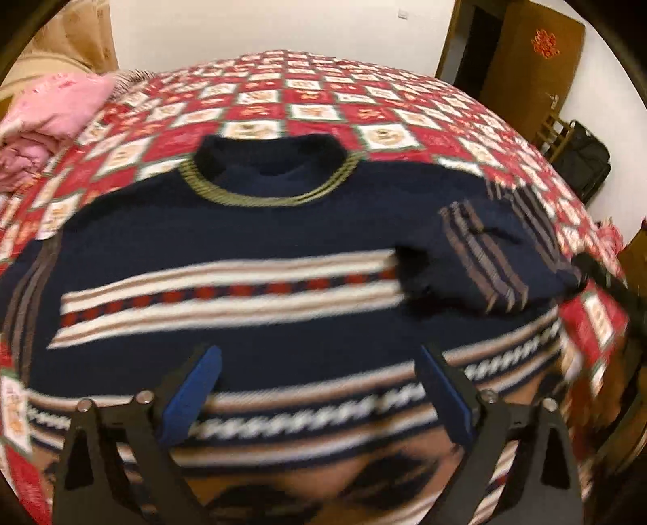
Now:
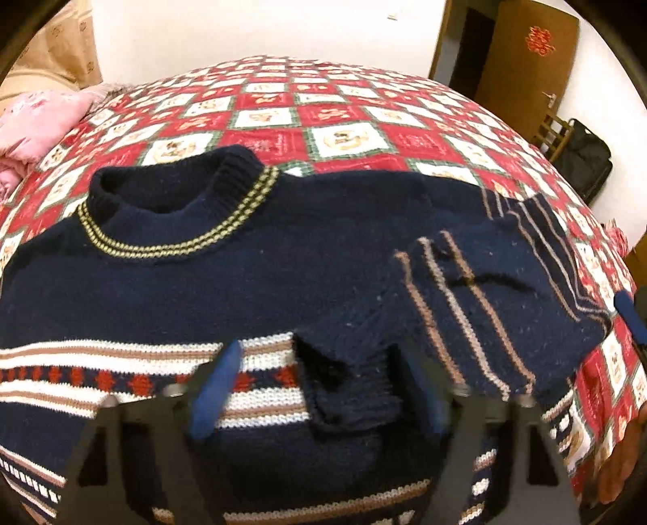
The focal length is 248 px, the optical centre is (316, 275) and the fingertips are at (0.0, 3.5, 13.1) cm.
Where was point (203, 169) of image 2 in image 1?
[296, 148]
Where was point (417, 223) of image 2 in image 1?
[447, 196]
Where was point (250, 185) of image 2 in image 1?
[341, 163]
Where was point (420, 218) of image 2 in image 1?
[449, 193]
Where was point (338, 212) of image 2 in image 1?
[398, 186]
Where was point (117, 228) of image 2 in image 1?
[228, 182]
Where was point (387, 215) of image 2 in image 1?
[428, 190]
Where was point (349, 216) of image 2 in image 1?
[405, 189]
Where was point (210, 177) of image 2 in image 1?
[307, 154]
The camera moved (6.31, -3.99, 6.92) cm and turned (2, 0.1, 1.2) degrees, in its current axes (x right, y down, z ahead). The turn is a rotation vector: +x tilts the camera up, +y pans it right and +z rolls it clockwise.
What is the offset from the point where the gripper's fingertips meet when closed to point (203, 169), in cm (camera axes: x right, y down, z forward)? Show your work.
Same point in image 1: (296, 148)
Lens distortion: too large to triangulate
Depth by eye ≈ 15.6 cm
Right of the camera ≈ -8.3 cm
Down from the camera ≈ -7.8 cm
Offset = (right, down, depth) − fingertips = (-8.3, -7.8, 15.6) − (0.0, 3.5, 13.1) = (-8.3, -11.3, 2.5) cm
Between the fingers? no
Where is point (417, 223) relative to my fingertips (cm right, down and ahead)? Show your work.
Same point in image 1: (447, 196)
Lens distortion: too large to triangulate
Depth by eye ≈ 14.7 cm
Right of the camera ≈ 6.5 cm
Down from the camera ≈ -3.3 cm
Offset = (right, down, depth) − fingertips = (6.5, -3.3, 14.7) − (0.0, 3.5, 13.1) = (6.5, -6.8, 1.6) cm
Between the fingers? no
